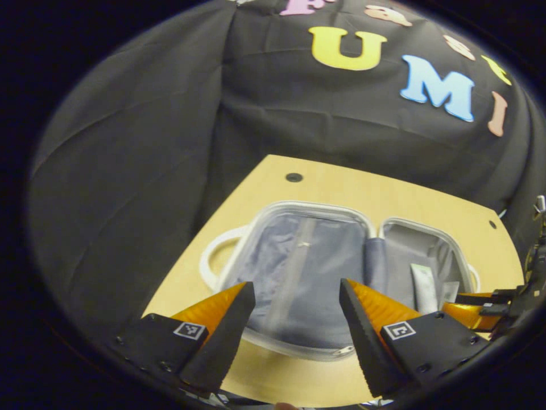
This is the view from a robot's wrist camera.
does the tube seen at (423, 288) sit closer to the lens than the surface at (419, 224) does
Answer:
Yes.
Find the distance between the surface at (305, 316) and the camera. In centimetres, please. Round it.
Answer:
I'd estimate 23 cm.
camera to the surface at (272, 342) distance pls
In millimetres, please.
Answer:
It's about 173 mm away.
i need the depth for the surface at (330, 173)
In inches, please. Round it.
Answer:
That's 25 in.
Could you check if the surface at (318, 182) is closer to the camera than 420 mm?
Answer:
No.
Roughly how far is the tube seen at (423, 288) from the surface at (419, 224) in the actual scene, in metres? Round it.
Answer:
Best guess: 0.16 m.
